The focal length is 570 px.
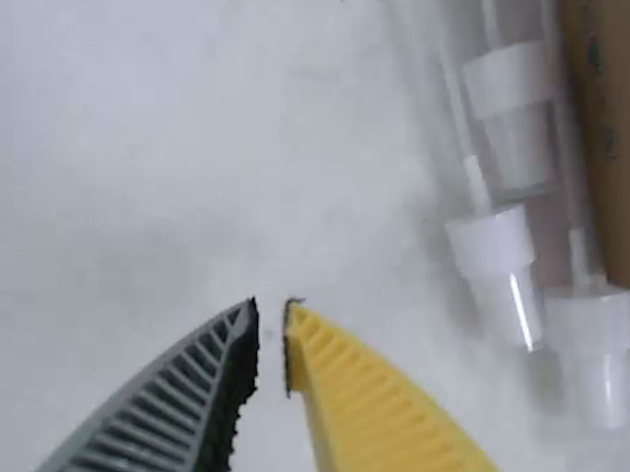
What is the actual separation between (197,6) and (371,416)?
0.152 m

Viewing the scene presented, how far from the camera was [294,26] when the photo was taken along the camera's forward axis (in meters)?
0.189

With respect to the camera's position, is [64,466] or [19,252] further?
[19,252]

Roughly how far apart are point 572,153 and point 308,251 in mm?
86

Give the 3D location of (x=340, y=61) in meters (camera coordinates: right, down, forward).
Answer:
(0.008, -0.057, 0.187)

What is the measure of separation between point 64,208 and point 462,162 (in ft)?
0.449

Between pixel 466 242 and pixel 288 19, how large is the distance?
0.092m

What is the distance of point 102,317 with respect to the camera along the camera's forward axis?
200 mm

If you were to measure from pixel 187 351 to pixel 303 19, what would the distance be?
123 mm

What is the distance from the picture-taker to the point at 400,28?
0.602ft

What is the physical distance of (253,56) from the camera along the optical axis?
0.626 ft

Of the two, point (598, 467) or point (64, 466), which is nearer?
point (64, 466)

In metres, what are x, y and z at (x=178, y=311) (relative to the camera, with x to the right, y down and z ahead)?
(-0.047, 0.026, 0.196)

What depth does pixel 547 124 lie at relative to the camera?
0.580ft

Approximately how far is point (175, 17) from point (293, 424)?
0.143m

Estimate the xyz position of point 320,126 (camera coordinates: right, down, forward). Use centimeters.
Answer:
(0.2, -3.6, 18.8)

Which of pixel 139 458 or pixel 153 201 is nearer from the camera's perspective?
pixel 139 458

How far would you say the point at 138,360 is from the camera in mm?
199

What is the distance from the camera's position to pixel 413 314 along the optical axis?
18.4 centimetres

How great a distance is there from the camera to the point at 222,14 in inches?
7.57

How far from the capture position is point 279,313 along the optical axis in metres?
0.191
